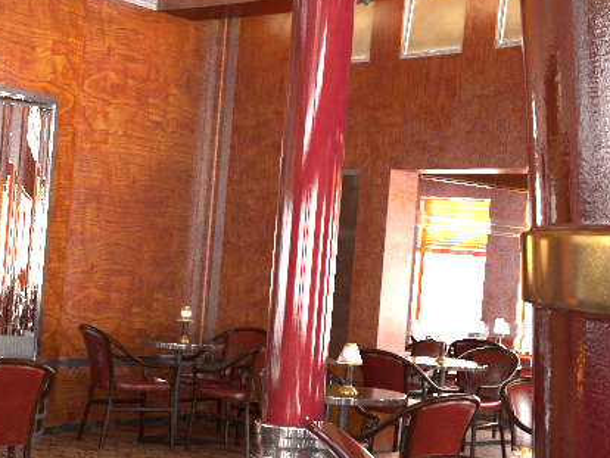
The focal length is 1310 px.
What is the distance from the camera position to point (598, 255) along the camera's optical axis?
0.32 meters

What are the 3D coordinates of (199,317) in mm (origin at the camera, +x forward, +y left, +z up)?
(10677, 840, -715)

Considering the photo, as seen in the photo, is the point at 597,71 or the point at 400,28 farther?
the point at 400,28

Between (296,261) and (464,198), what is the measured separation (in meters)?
5.84

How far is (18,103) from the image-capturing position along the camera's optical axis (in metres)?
9.24

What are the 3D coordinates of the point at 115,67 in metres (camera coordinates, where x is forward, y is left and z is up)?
(9.83, 1.37, 1.18)

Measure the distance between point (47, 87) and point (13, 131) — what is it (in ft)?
1.25

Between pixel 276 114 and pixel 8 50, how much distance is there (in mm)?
2231

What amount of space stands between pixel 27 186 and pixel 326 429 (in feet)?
18.5

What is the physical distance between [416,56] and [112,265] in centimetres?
275

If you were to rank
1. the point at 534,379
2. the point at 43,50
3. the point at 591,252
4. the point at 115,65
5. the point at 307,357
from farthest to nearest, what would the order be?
the point at 115,65 > the point at 43,50 > the point at 307,357 > the point at 534,379 > the point at 591,252

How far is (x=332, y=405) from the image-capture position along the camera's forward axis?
9.59 meters

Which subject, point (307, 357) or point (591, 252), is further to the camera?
point (307, 357)

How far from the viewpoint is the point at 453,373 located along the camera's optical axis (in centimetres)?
994

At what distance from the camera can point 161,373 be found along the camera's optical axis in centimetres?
1037

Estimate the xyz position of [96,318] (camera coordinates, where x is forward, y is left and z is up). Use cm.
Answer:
(980, 152, -66)

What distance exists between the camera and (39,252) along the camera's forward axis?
30.3 feet

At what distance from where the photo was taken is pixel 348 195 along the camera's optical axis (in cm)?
969

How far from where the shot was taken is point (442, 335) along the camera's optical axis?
30.1 ft

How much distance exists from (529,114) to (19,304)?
9129 mm

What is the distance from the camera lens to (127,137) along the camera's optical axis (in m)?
9.95

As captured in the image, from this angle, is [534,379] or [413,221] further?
[413,221]

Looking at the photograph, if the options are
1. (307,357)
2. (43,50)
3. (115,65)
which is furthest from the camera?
(115,65)
